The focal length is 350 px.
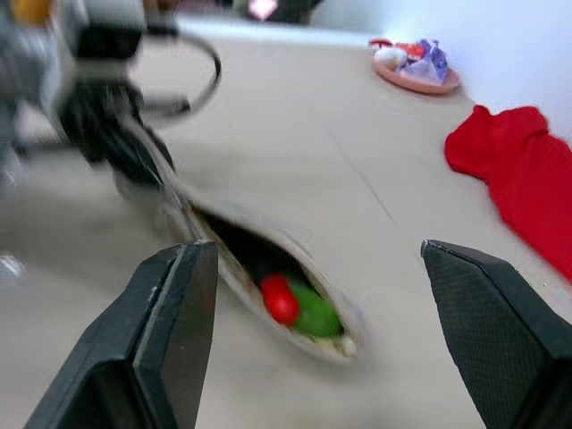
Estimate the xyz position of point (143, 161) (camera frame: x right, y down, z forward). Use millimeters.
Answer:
(-95, -37, 244)

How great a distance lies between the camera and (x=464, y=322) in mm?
80

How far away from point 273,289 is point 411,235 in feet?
0.67

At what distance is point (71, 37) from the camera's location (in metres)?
0.20

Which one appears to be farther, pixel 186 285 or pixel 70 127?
pixel 70 127

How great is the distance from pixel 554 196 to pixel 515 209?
58mm

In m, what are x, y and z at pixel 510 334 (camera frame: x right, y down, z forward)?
(0.043, 0.022, 0.065)

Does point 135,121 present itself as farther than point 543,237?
No

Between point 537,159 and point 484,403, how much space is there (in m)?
0.55

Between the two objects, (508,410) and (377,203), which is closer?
(508,410)

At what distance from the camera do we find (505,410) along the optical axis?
6.7 centimetres

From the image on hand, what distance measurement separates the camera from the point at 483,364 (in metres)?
0.07

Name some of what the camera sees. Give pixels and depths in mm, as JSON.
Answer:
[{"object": "highlighter", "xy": [314, 315], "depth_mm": 236}, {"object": "red marker", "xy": [279, 299], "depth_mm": 238}]

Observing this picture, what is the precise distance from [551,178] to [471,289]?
0.51 metres

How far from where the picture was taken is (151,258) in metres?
0.08

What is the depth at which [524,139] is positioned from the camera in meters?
0.53

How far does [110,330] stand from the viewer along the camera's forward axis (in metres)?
0.06

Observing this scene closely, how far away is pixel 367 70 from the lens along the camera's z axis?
777 millimetres
